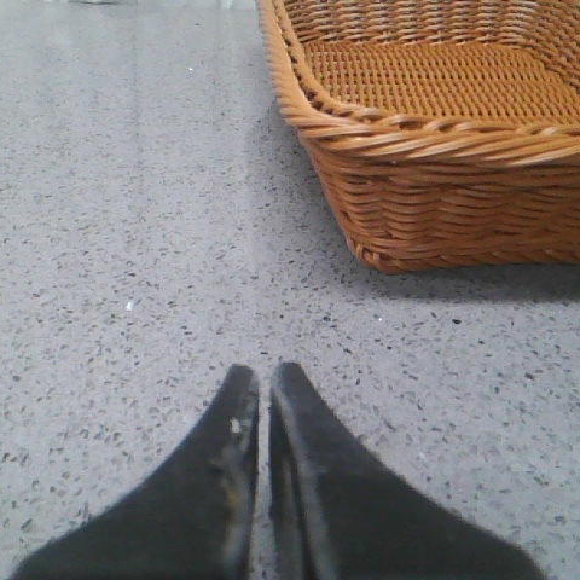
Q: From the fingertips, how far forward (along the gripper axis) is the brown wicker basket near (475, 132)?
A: 7.6 cm along the approach axis.
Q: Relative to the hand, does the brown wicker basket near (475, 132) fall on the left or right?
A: For the brown wicker basket near (475, 132), it's right.
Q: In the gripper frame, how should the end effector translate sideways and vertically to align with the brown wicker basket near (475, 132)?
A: Move 6.2 cm to the right and 4.7 cm up.
